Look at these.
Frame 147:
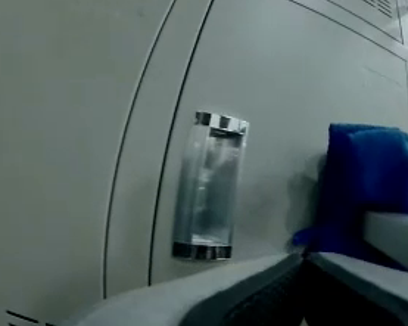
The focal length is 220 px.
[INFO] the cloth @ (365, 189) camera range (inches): 4.7
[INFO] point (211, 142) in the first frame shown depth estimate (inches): 6.7
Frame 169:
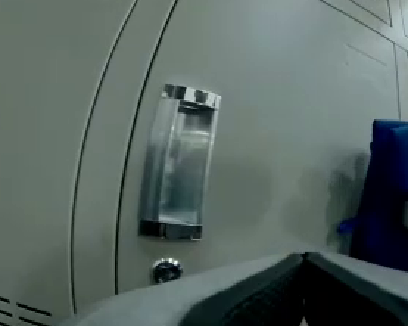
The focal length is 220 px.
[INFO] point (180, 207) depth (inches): 6.3
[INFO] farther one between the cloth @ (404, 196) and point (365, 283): cloth @ (404, 196)
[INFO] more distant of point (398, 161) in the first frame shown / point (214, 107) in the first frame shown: point (214, 107) in the first frame shown
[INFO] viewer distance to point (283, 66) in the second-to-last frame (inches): 7.1
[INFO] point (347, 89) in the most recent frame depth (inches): 7.0
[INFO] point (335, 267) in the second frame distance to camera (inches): 3.0
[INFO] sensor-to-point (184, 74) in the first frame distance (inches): 6.9
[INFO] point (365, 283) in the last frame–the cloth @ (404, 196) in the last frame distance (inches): 4.3
